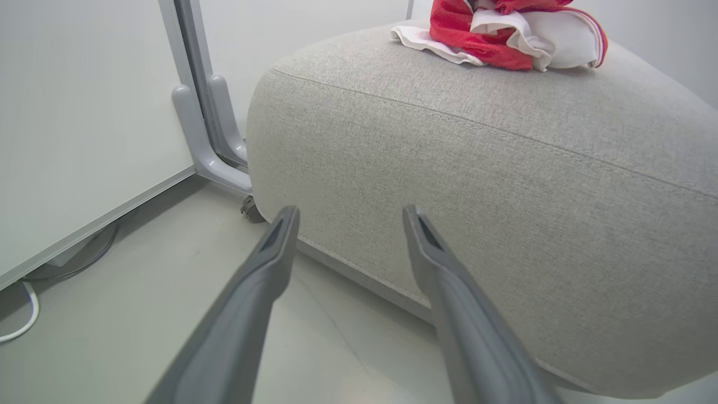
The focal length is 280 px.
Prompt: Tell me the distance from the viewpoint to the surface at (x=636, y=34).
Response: 34.5 inches

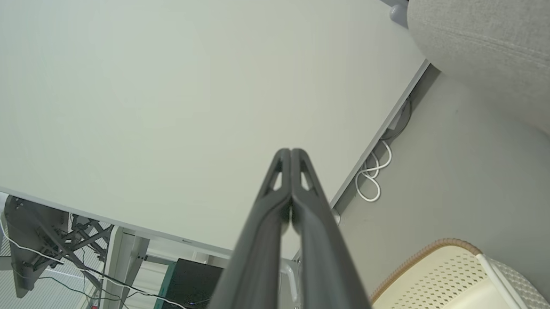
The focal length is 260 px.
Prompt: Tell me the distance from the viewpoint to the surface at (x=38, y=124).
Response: 29.8 inches

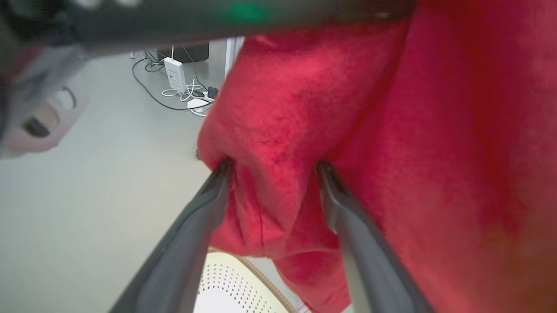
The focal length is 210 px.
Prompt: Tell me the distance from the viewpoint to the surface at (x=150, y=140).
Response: 35.6 inches

